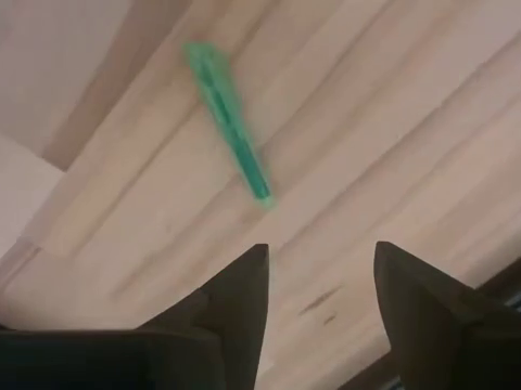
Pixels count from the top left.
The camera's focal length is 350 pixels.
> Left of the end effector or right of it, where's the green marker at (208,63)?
left
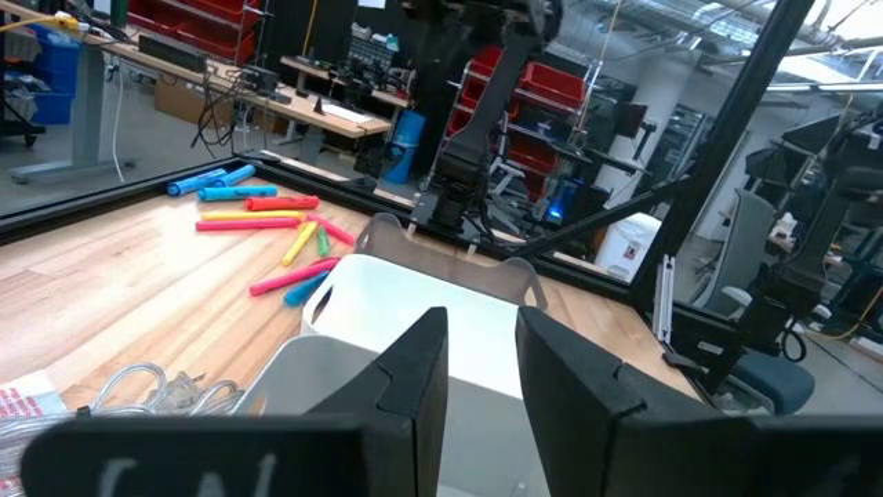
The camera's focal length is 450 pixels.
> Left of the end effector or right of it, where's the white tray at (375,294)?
left
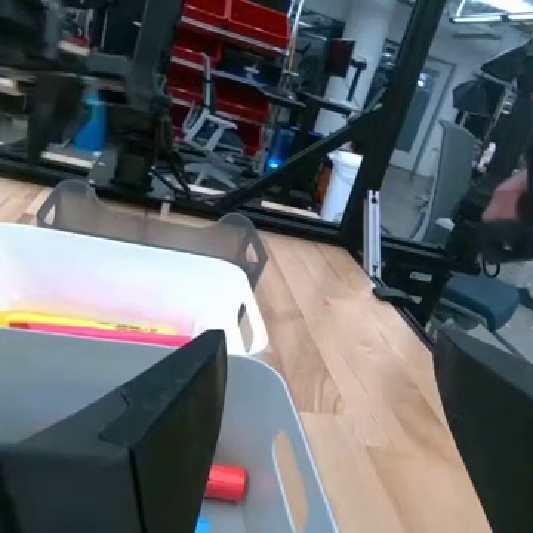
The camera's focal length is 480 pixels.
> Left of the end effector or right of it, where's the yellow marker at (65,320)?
left
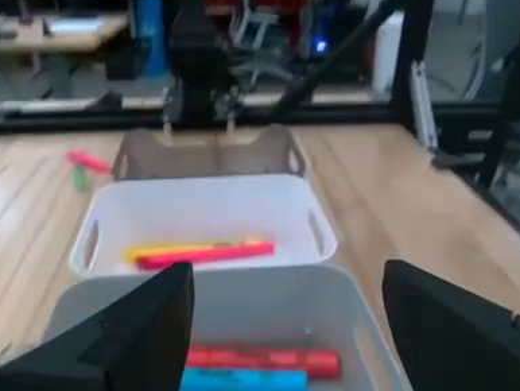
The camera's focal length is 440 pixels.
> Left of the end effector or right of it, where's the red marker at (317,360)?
right
